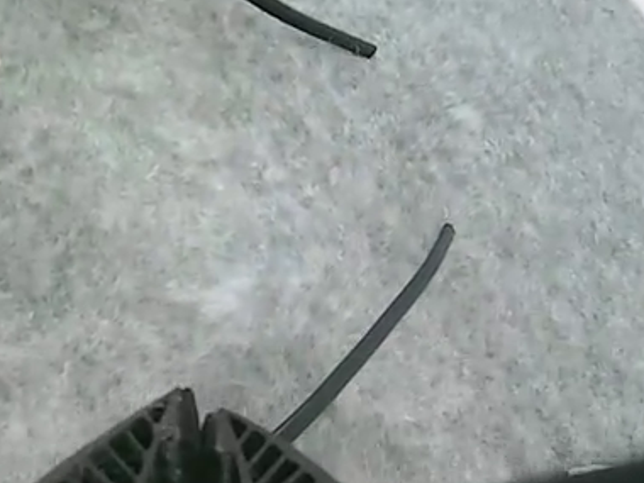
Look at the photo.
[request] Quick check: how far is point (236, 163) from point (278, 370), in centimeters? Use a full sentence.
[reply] Point (236, 163) and point (278, 370) are 6.0 centimeters apart.
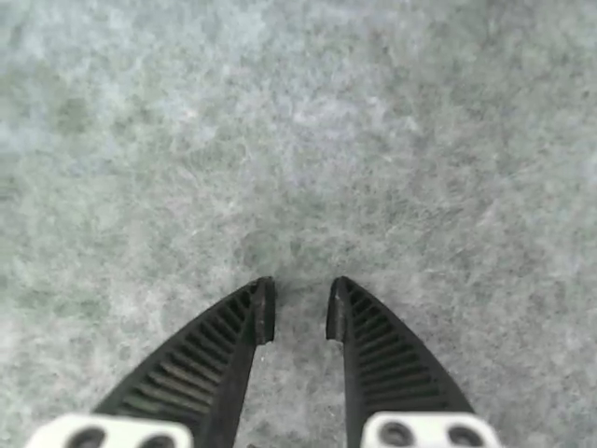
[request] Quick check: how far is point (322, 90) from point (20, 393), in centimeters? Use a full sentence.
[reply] Point (322, 90) and point (20, 393) are 12.0 centimeters apart.
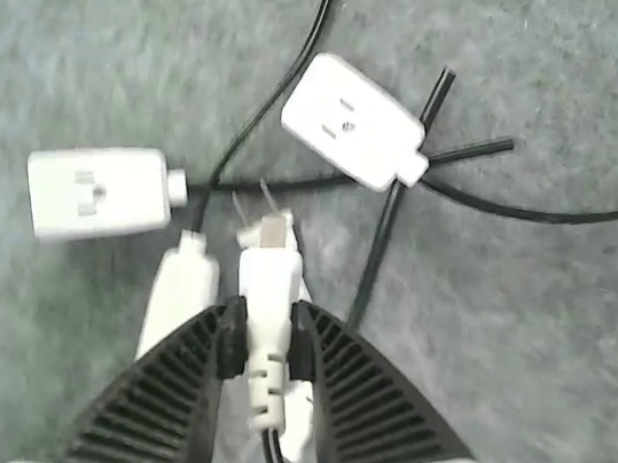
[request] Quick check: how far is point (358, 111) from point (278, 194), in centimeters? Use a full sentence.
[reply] Point (358, 111) and point (278, 194) are 4.9 centimeters apart.
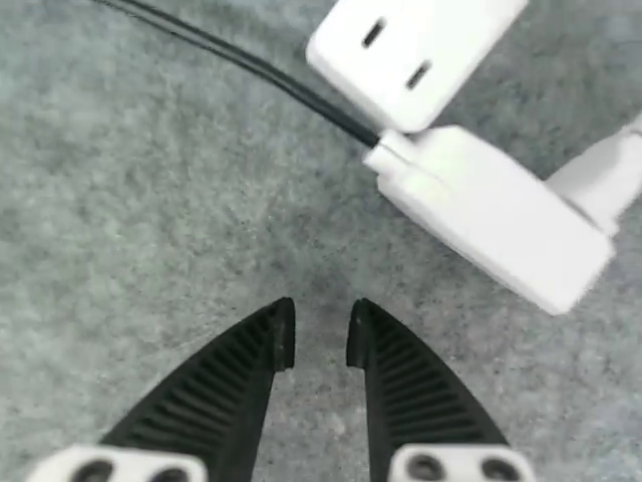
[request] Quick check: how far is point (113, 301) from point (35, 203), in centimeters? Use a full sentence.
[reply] Point (113, 301) and point (35, 203) are 3.1 centimeters apart.
